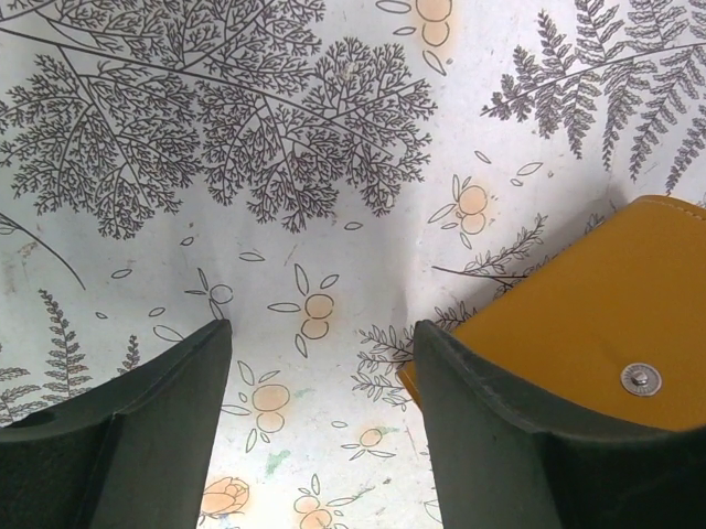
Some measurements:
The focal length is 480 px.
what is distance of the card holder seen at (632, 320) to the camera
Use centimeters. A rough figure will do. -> Around 14 centimeters.
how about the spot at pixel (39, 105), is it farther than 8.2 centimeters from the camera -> Yep.
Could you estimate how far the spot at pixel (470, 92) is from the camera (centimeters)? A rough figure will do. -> Roughly 15 centimeters from the viewpoint.
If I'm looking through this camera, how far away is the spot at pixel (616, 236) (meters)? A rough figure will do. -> Estimated at 0.16 meters.
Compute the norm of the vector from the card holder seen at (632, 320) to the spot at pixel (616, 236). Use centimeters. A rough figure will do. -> Just about 3 centimeters.
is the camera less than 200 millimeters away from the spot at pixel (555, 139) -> Yep.
